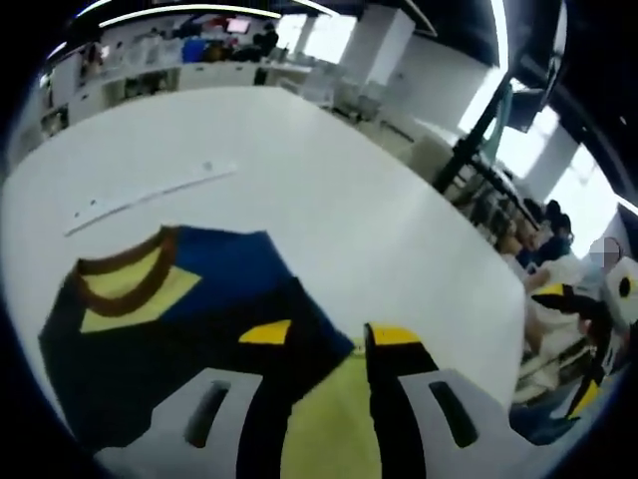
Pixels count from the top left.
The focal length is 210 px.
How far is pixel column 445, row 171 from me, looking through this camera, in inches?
Roughly 26.0 in from the viewpoint.
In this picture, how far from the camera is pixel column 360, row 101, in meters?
Roughly 2.792 m from the viewpoint.
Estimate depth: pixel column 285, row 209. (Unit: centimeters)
Depth: 27.1 cm.
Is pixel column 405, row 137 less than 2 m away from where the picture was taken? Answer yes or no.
No
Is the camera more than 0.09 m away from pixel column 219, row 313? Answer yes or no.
Yes
